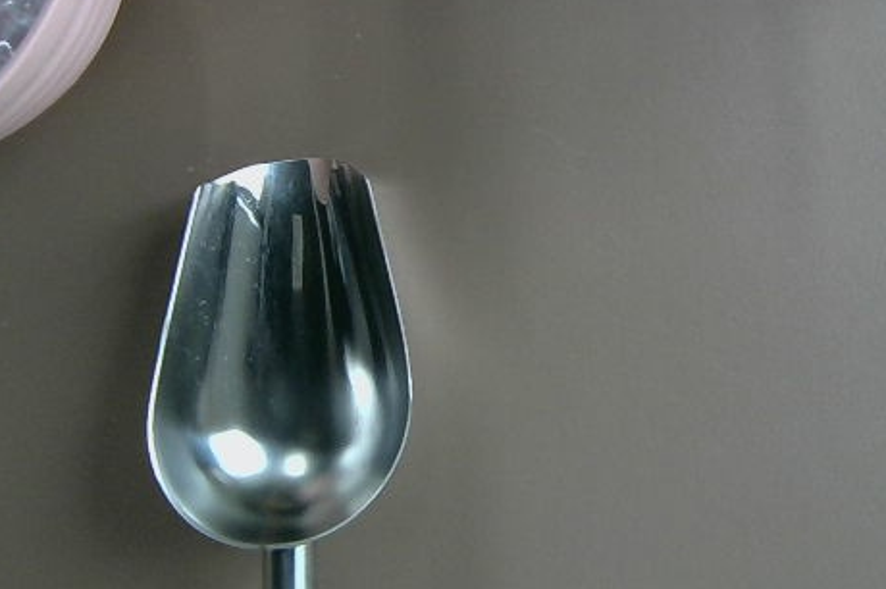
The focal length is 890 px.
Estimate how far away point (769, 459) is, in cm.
35.7
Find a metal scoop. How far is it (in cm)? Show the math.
Location: (282, 391)
Endpoints: (254, 546), (325, 160)
Apparent span = √((325 − 254)² + (546 − 160)²) = 392 px
Real span ≈ 14.7 cm
Distance = focal length × real span ÷ apparent span = 890 × 14.7 ÷ 392 = 33.4 cm
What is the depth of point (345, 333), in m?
0.343
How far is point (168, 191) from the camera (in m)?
0.371
